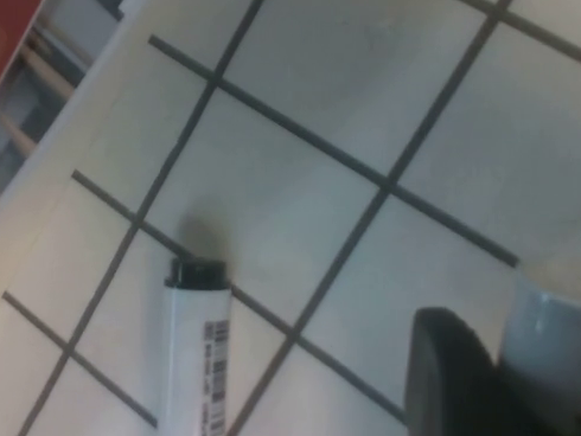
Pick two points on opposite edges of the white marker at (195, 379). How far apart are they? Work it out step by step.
Real size ≈ 1.5 cm
Edges: (165, 378), (226, 380)
Size in the image = √((226 − 165)² + (380 − 378)²) = 61 px
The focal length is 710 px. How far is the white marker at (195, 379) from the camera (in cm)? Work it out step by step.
Distance from the camera = focal length × real size ÷ size in the image = 710 × 1.5 ÷ 61 = 17.5 cm
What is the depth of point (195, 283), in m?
0.169
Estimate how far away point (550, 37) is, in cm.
15.0
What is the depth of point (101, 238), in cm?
19.8
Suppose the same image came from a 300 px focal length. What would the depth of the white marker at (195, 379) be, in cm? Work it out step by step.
Distance from the camera = focal length × real size ÷ size in the image = 300 × 1.5 ÷ 61 = 7.4 cm
